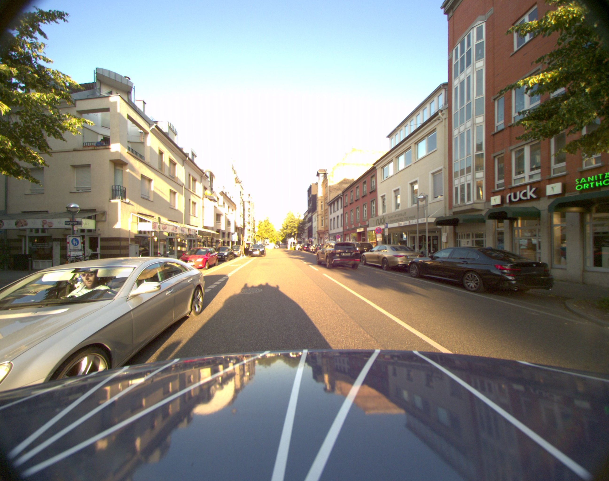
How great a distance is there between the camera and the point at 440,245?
16.2m

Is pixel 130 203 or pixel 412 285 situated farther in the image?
pixel 130 203

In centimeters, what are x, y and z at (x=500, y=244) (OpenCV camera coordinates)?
(986, 10, 1083)

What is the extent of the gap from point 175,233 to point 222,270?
6.17 metres

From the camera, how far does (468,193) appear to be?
12.9 m

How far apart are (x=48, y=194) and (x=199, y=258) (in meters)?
10.2

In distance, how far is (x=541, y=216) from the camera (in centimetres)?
854

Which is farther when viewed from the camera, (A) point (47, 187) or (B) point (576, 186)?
(A) point (47, 187)

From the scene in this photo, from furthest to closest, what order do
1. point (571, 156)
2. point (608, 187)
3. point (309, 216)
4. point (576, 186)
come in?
point (309, 216)
point (576, 186)
point (608, 187)
point (571, 156)

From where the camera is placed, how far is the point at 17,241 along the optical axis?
44.8 ft

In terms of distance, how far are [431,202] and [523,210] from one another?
19.1ft

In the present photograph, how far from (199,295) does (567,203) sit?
1125cm

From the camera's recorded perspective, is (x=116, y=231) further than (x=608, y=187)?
Yes

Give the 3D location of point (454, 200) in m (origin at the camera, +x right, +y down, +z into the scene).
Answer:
(8.62, -2.42, 12.37)

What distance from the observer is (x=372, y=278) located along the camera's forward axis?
9736 mm

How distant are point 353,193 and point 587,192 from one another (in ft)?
77.6

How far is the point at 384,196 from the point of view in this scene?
71.1 ft

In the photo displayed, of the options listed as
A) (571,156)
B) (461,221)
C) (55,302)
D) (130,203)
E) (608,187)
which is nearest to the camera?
(55,302)

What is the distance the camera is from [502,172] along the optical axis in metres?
10.6

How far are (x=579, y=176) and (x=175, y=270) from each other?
13.0 m

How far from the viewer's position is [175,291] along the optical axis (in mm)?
3863

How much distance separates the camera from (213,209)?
1118 inches

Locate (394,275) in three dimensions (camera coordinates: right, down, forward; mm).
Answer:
(4582, 1673, 11057)
